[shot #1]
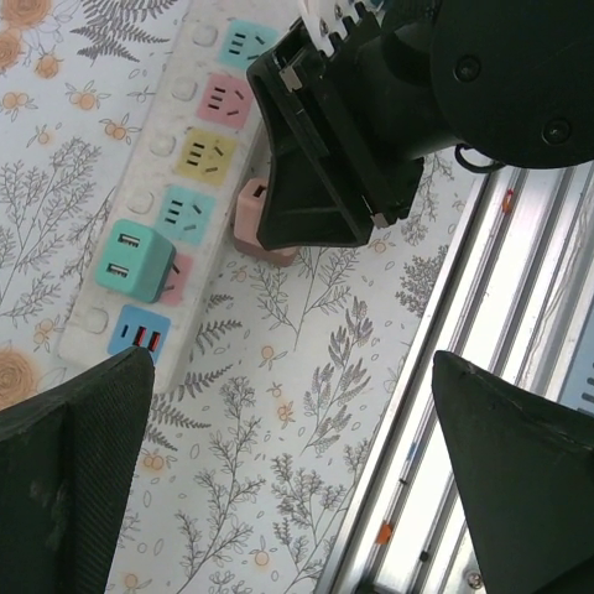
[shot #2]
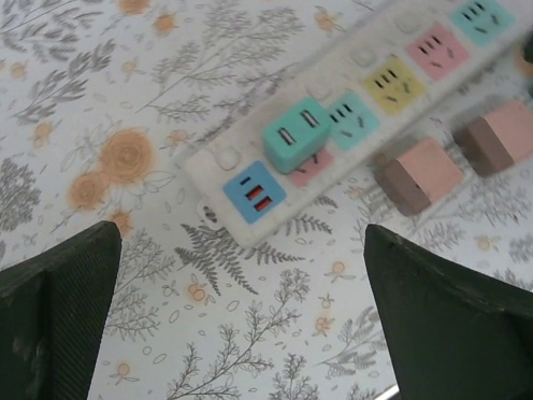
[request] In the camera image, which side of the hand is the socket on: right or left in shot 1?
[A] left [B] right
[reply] [A]
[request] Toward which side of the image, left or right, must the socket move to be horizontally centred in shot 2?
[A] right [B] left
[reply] [B]
